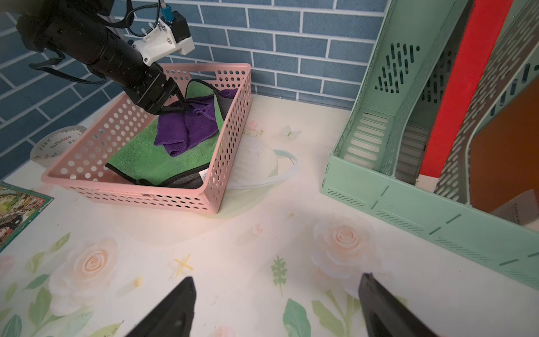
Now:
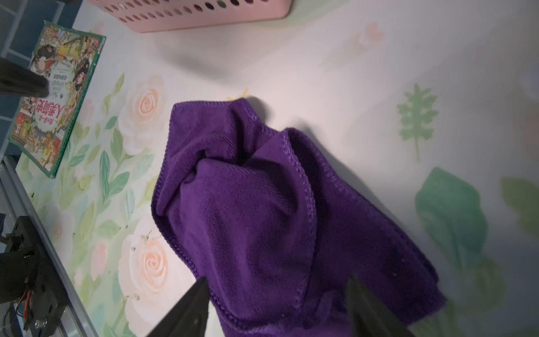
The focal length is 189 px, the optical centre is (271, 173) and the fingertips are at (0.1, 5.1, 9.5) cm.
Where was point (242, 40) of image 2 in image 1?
[186, 223]
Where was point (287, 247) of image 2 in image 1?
out of view
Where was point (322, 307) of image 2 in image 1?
out of view
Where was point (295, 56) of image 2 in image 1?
[220, 235]
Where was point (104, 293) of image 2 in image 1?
out of view
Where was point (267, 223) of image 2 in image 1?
out of view
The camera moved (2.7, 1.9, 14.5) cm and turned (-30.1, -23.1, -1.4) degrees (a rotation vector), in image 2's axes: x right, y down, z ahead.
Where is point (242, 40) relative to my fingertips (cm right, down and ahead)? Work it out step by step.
Match in image 1: (186, 223)
Lens distortion: small, but non-square pixels can throw off triangulation
Depth by eye ~ 18.6 cm
Right of the camera ~ -2.9 cm
Down from the camera ~ -12.2 cm
From the fingertips = (right, down, depth) - fingertips = (-2.9, -12.2, 18.6) - (0.1, 5.1, 9.5) = (-3.0, -17.3, 9.1) cm
Between the fingers? no
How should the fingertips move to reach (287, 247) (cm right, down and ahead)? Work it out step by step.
Match in image 1: out of view, so can't triangulate
Depth by eye ~ 12.3 cm
Right of the camera ~ 1.1 cm
Down from the camera ~ 4.5 cm
From the fingertips = (right, down, depth) - fingertips = (1.1, 4.5, 12.3) - (0.1, 5.1, 9.5) = (1.0, -0.6, 2.8) cm
Between the fingers? no
